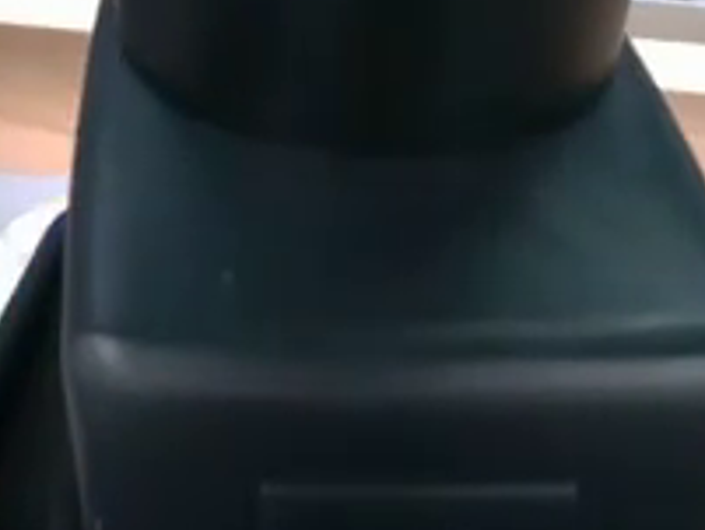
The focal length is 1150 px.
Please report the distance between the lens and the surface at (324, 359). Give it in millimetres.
approx. 58 mm
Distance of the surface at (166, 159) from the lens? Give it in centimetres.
approx. 6.7 cm
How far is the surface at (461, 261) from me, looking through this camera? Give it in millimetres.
approx. 63 mm
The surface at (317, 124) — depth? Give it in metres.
approx. 0.067 m
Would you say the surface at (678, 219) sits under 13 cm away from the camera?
yes
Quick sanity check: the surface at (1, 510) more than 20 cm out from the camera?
no
